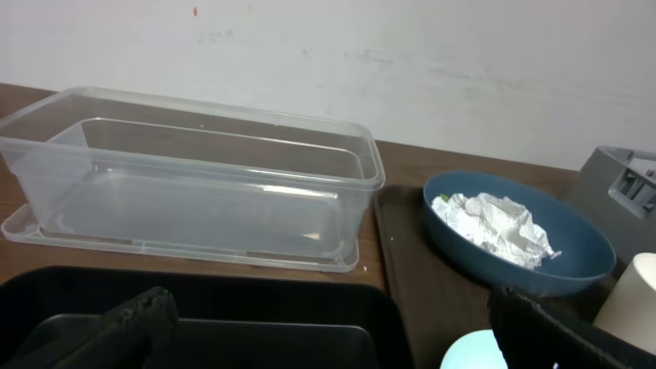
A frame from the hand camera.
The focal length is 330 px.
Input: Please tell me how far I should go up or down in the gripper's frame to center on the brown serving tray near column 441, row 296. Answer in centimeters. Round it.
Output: down 16 cm
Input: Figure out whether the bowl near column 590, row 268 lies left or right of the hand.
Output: right
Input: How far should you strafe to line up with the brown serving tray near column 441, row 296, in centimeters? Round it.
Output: right 11 cm
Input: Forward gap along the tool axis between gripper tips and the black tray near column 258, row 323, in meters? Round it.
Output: approx. 0.12 m
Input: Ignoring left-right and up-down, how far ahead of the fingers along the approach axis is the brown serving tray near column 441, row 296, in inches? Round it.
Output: approx. 7 in
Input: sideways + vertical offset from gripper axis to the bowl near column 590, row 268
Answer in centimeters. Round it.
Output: right 27 cm / down 15 cm
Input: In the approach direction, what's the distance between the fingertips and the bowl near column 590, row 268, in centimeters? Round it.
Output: approx. 20 cm
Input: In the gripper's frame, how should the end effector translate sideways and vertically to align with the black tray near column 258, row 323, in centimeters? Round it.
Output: left 6 cm / down 14 cm
